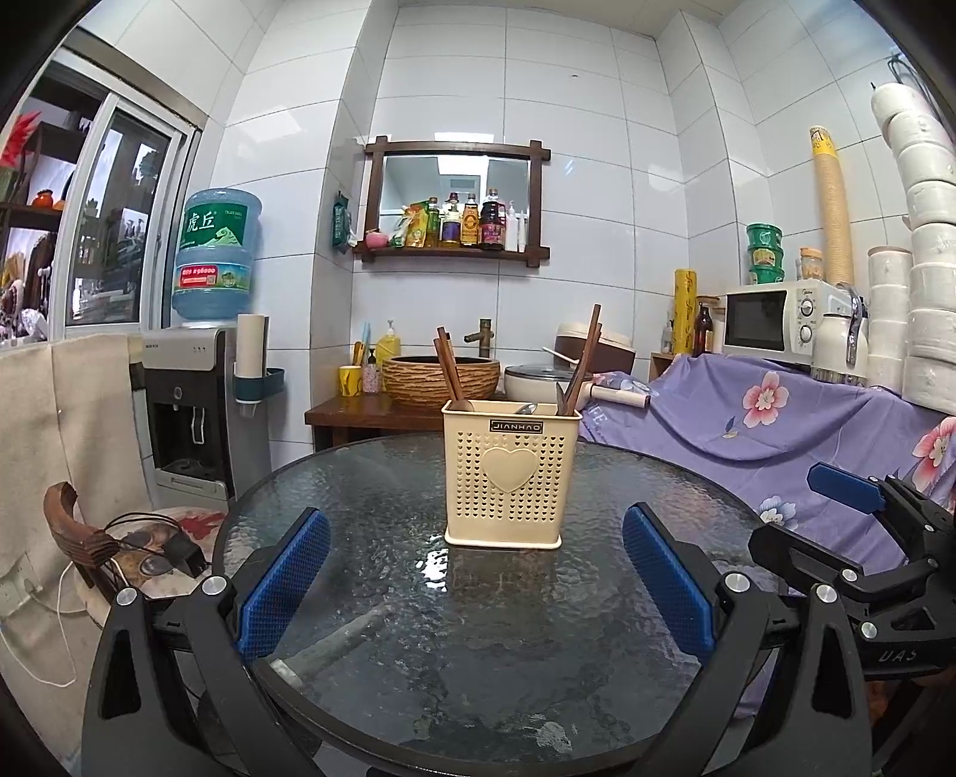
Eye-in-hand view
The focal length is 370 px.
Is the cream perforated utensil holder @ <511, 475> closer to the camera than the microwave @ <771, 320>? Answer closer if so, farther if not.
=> closer
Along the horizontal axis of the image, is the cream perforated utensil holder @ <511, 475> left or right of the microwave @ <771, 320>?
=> left
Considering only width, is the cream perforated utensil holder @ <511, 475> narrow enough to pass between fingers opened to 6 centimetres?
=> no
